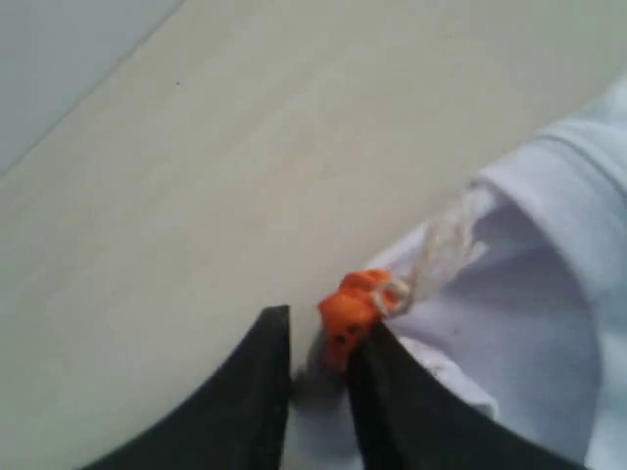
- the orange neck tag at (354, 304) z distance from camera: 0.101 m
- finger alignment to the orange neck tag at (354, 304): right: 0.007 m, up: 0.018 m
